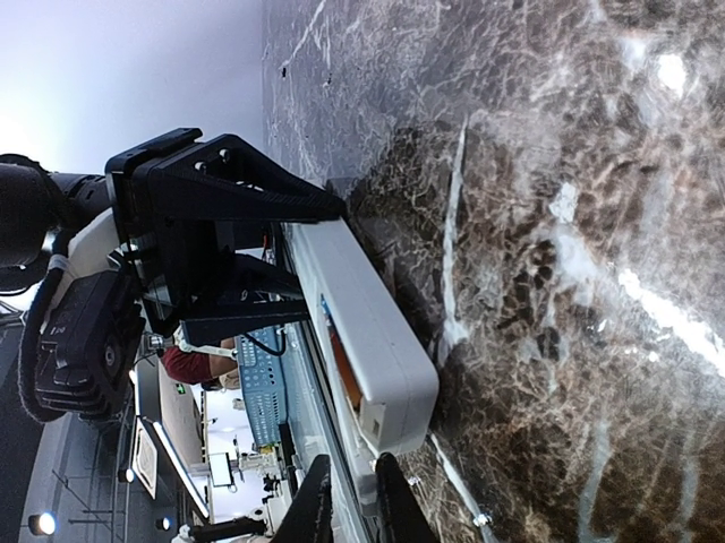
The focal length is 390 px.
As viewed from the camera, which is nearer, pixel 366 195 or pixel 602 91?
pixel 602 91

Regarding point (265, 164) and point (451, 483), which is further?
point (265, 164)

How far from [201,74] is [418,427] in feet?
2.226

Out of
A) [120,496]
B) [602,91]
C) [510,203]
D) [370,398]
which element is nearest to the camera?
[602,91]

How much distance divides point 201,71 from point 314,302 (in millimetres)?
614

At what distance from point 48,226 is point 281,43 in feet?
0.872

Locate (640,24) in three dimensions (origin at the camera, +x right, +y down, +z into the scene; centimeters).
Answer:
(3.5, -3.0, 3.1)

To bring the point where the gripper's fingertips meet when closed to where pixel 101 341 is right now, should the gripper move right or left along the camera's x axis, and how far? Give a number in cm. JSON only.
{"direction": "left", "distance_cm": 8.3}

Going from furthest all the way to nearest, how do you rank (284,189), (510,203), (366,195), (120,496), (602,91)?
(120,496) > (284,189) > (366,195) > (510,203) > (602,91)

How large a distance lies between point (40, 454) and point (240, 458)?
227.0cm

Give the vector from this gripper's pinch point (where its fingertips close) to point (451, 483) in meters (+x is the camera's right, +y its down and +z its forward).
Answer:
(0.027, 0.007, 0.001)

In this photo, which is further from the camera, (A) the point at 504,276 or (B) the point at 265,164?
(B) the point at 265,164

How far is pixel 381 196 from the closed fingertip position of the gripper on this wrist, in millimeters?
83

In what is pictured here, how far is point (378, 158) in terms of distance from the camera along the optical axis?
0.123 meters

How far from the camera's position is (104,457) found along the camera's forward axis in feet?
12.624

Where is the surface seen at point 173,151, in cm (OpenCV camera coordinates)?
(-8.3, -5.6, 16.1)

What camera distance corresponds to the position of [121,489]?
384.8cm

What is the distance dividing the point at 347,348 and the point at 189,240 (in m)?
0.115

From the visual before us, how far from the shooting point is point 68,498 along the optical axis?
116.53 inches

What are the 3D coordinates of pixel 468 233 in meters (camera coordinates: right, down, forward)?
(0.024, -0.008, 0.078)

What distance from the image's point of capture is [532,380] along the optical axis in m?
0.062

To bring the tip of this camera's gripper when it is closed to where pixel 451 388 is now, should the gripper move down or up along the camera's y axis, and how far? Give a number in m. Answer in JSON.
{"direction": "up", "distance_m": 0.023}

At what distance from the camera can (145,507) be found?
4.144 meters

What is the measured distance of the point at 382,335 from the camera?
0.334ft

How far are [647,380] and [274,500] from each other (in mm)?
1054

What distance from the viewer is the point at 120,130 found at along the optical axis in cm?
59.0

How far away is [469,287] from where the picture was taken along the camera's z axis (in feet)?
0.264
